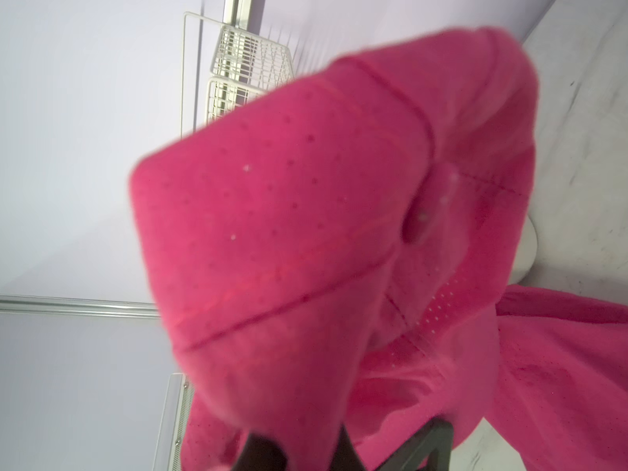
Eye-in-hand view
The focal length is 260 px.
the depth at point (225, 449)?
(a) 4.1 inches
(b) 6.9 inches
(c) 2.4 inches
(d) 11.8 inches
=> c
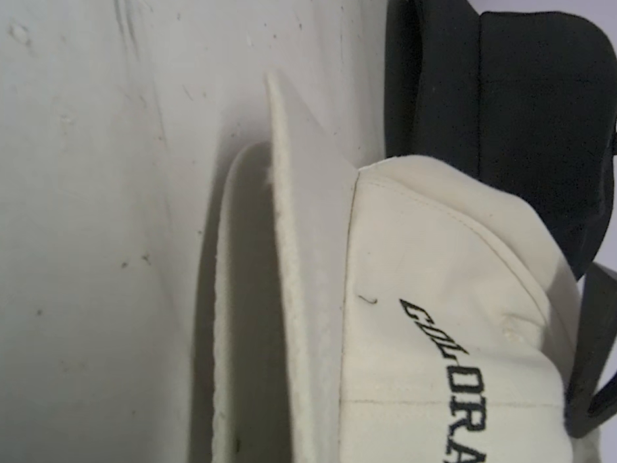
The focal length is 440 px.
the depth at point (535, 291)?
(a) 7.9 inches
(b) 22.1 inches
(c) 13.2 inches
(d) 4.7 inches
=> a
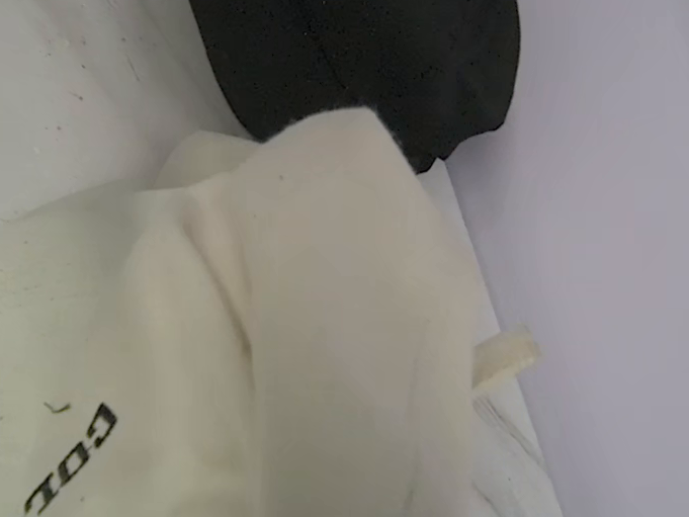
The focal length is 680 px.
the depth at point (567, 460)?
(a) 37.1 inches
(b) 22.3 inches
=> b
